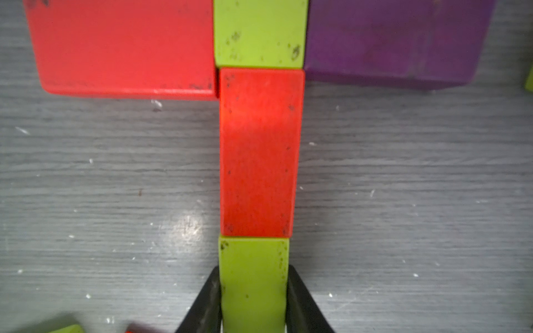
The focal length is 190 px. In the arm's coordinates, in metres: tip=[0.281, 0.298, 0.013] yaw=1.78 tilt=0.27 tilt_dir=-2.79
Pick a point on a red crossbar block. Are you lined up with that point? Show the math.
Red crossbar block: pixel (256, 217)
Spot straight below the gripper: (257, 274)
Error right in the picture ~ 0.000 m
Error up in the picture ~ 0.038 m
Picture right, in the arm's axes = (cos(yaw), sin(yaw)) = (cos(1.78), sin(1.78)) = (-0.208, 0.978)
Picture up, in the arm's axes = (-sin(yaw), cos(yaw)) = (-0.978, -0.208)
Move = error right * picture right + error up * picture up = 0.000 * (-0.208, 0.978) + 0.038 * (-0.978, -0.208) = (-0.037, -0.008) m
Target = tip + move = (0.281, 0.298) + (-0.037, -0.008) = (0.244, 0.290) m
Length of the move = sqrt((-0.037)**2 + (-0.008)**2) = 0.038 m
Lined up (within 0.02 m)? 0.038 >= 0.02, so no
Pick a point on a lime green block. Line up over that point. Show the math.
Lime green block: pixel (263, 49)
Spot straight below the gripper: (257, 274)
Error right in the picture ~ 0.002 m
Error up in the picture ~ 0.092 m
Picture right, in the arm's axes = (cos(yaw), sin(yaw)) = (cos(1.78), sin(1.78)) = (-0.208, 0.978)
Picture up, in the arm's axes = (-sin(yaw), cos(yaw)) = (-0.978, -0.208)
Move = error right * picture right + error up * picture up = 0.002 * (-0.208, 0.978) + 0.092 * (-0.978, -0.208) = (-0.090, -0.017) m
Target = tip + move = (0.281, 0.298) + (-0.090, -0.017) = (0.191, 0.281) m
Length of the move = sqrt((-0.090)**2 + (-0.017)**2) = 0.092 m
Lined up to begin with (within 0.02 m)? 0.092 >= 0.02, so no
